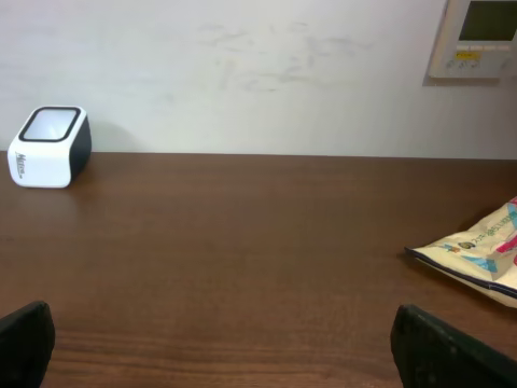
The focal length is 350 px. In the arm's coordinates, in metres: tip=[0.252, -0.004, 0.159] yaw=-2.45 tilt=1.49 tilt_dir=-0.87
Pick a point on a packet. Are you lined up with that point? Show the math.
Packet: pixel (502, 257)
Going straight down, the gripper lands: below the picture
Gap right in the picture ≈ 0.273 m
Gap up in the picture ≈ 0.203 m
Picture right, in the arm's axes = (cos(yaw), sin(yaw)) = (cos(-2.45), sin(-2.45)) = (-0.770, -0.638)
Picture up, in the arm's axes = (-sin(yaw), cos(yaw)) = (0.638, -0.770)
Move = gap right * picture right + gap up * picture up = 0.273 * (-0.770, -0.638) + 0.203 * (0.638, -0.770) = (-0.081, -0.330) m
Goal = tip + move = (0.252, -0.004) + (-0.081, -0.330) = (0.171, -0.334) m
Length of the move = sqrt((-0.081)^2 + (-0.330)^2) = 0.340 m
Lined up (within 0.02 m)? 0.340 >= 0.02, so no
